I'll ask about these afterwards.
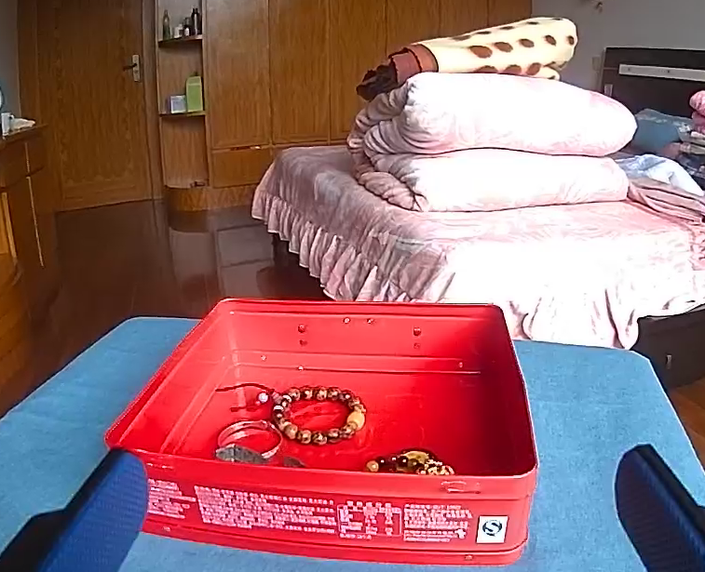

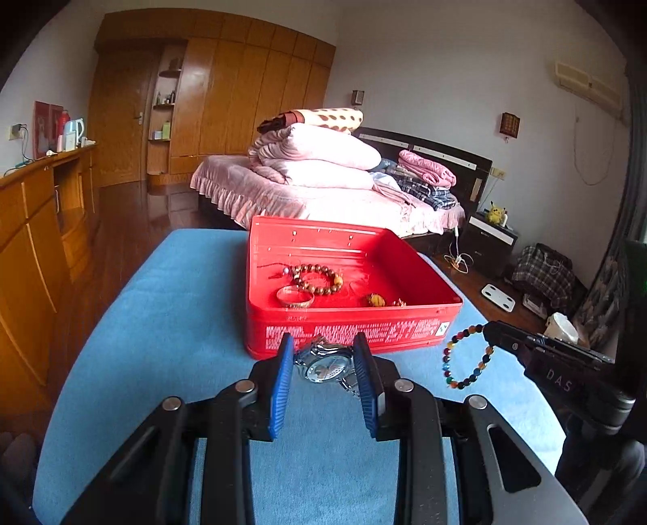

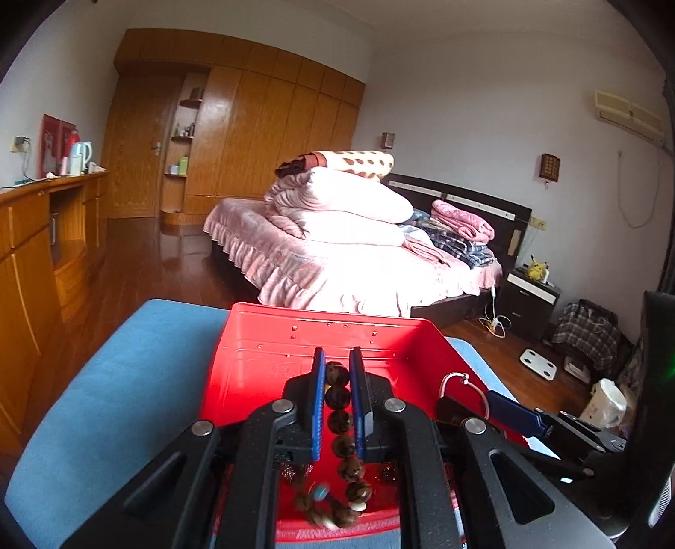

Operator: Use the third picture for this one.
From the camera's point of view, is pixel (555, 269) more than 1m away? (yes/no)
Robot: yes
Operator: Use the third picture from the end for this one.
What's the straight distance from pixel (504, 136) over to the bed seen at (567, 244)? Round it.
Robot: 0.3m
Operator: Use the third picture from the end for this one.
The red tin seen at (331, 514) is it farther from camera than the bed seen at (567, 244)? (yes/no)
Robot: no
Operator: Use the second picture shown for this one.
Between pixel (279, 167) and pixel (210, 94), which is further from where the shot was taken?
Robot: pixel (210, 94)
